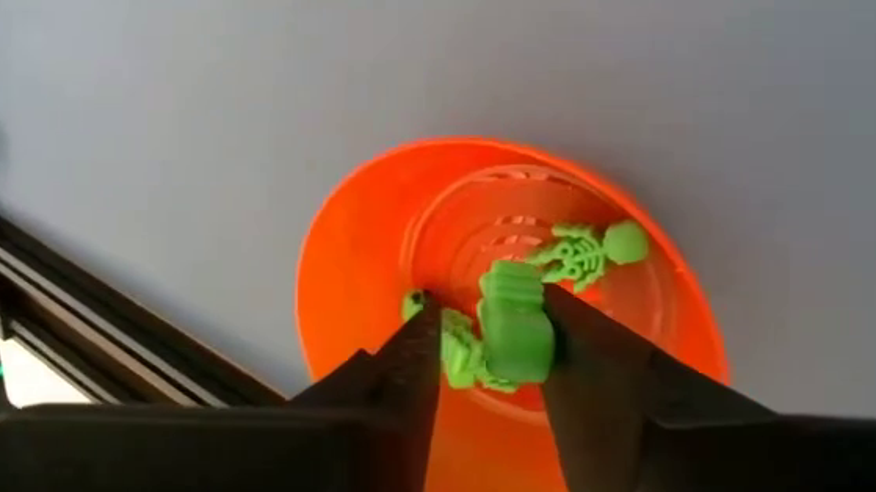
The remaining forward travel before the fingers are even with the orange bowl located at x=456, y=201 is six centimetres.
